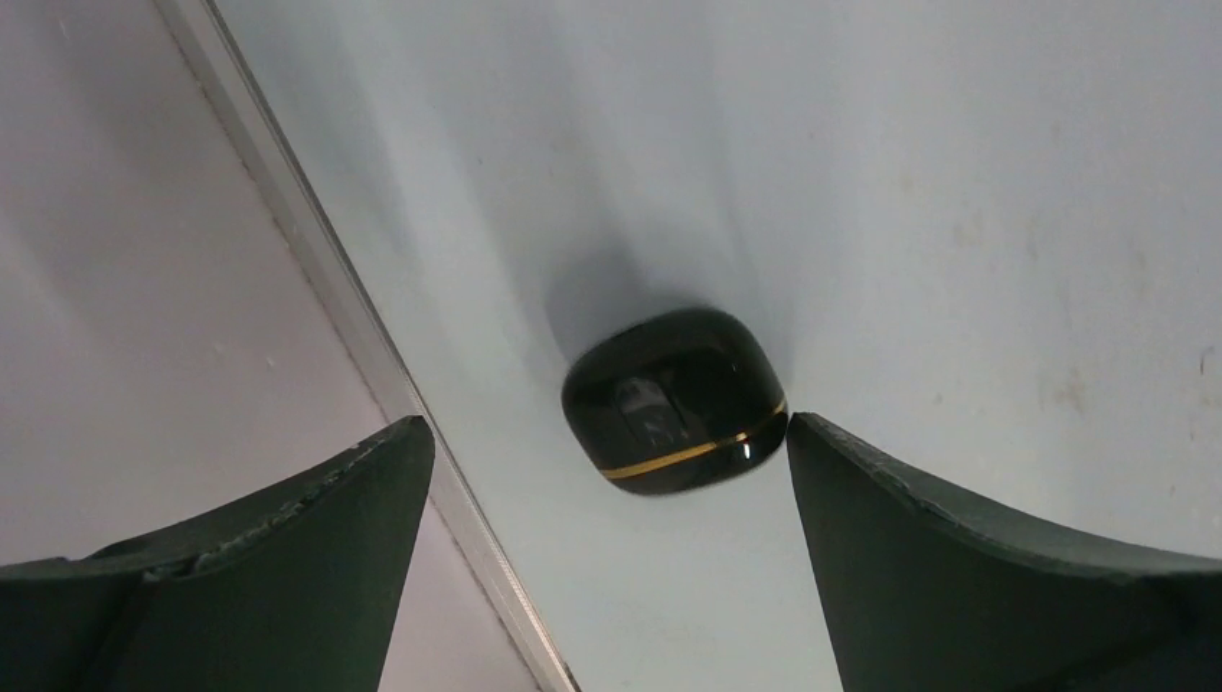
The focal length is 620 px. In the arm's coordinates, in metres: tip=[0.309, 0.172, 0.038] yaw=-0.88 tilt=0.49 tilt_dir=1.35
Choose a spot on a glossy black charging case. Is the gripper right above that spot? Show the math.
Glossy black charging case: pixel (672, 397)
Going straight down, the gripper lands at: (615, 413)
Offset right in the picture ≈ 0.014 m
Offset up in the picture ≈ 0.007 m
Picture right, in the arm's axes = (cos(yaw), sin(yaw)) = (cos(-0.88), sin(-0.88)) = (0.637, -0.771)
Picture up, in the arm's axes = (-sin(yaw), cos(yaw)) = (0.771, 0.637)
Move = offset right × picture right + offset up × picture up = 0.014 × (0.637, -0.771) + 0.007 × (0.771, 0.637) = (0.014, -0.006) m
New position = tip + move = (0.309, 0.172) + (0.014, -0.006) = (0.323, 0.166) m
Length of the move = √(0.014² + (-0.006)²) = 0.015 m
Lined up (within 0.02 m)? 0.015 < 0.02, so yes
